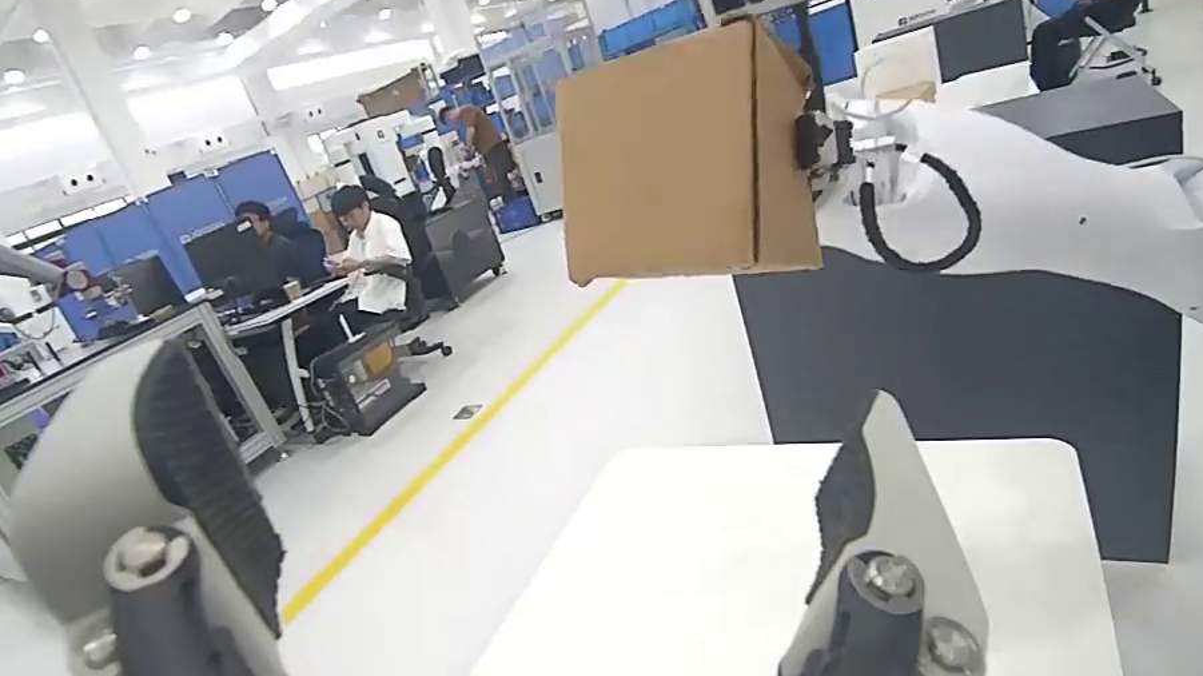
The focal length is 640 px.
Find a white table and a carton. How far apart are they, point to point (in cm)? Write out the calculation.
White table: pixel (768, 583), depth ~ 68.8 cm
Carton: pixel (681, 163), depth ~ 21.8 cm
Difference in the image plane ~ 36.8 cm
Depth difference = 68.8 - 21.8 = 47.0 cm
Straight-line distance = sqrt(difference in the image plane**2 + depth difference**2) = sqrt(36.8**2 + 47.0**2) = 59.7 cm
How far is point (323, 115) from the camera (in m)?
6.41
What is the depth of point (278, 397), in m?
3.33
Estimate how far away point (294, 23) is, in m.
6.44
